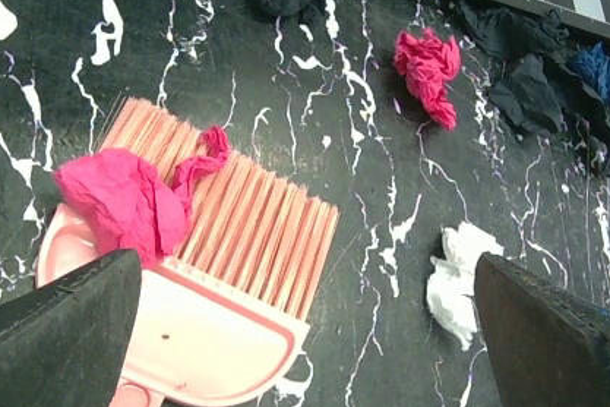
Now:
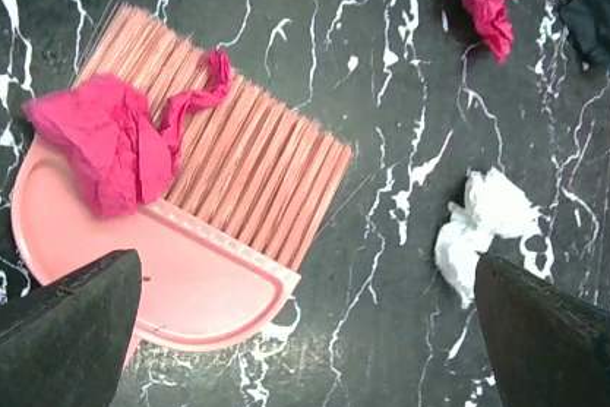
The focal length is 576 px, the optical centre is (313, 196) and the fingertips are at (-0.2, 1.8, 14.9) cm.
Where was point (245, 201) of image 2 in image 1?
[250, 257]
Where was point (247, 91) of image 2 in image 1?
[242, 162]
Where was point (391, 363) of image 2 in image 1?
out of view
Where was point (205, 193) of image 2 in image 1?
[214, 251]
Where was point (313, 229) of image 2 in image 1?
[314, 282]
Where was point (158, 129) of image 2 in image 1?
[171, 188]
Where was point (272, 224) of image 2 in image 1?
[277, 278]
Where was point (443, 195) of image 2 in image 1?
[424, 250]
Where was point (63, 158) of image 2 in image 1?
[85, 223]
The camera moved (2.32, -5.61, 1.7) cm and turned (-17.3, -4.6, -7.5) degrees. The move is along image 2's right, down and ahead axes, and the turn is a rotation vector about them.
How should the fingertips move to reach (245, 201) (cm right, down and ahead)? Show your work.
In image 1: (250, 257)
Lens distortion: small
Without the rotation = (250, 257) rotated by (17.3, 4.6, 7.5) degrees = (300, 76)
Shift in y = 76 - 201 = -125 px
Pixels from centre = 76 - 196 = -120 px
Depth = (focal length * move down - pixels from centre * move ahead) / shift = (576 * (-5.61) - (-120) * 1.7) / (-125) = (-3231.36 - (-204)) / (-125) = -3027.36 / (-125) = 24.2 cm
Right of the camera = (x - centre x) * depth / focal length = (245 - 313) * 24.2 / 576 = -2.9 cm
Down from the camera = (y - centre y) * depth / focal length = (201 - 196) * 24.2 / 576 = 0.2 cm
From the fingertips = (right, down, depth) - fingertips = (-2.9, 0.2, 24.2) - (-0.2, 1.8, 14.9) = (-2.7, -1.6, 9.3) cm
Would the fingertips close on that exact spot? no
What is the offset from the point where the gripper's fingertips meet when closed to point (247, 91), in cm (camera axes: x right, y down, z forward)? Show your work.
In image 1: (242, 162)
Lens distortion: small
Without the rotation = (242, 162) rotated by (17.3, 4.6, 7.5) degrees = (303, -27)
Shift in y = -27 - 91 = -118 px
Pixels from centre = -27 - 196 = -223 px
Depth = (focal length * move down - pixels from centre * move ahead) / shift = (576 * (-5.61) - (-223) * 1.7) / (-118) = (-3231.36 - (-379.1)) / (-118) = -2852.26 / (-118) = 24.2 cm
Right of the camera = (x - centre x) * depth / focal length = (247 - 313) * 24.2 / 576 = -2.8 cm
Down from the camera = (y - centre y) * depth / focal length = (91 - 196) * 24.2 / 576 = -4.4 cm
From the fingertips = (right, down, depth) - fingertips = (-2.8, -4.4, 24.2) - (-0.2, 1.8, 14.9) = (-2.6, -6.2, 9.3) cm
Would the fingertips close on that exact spot? no
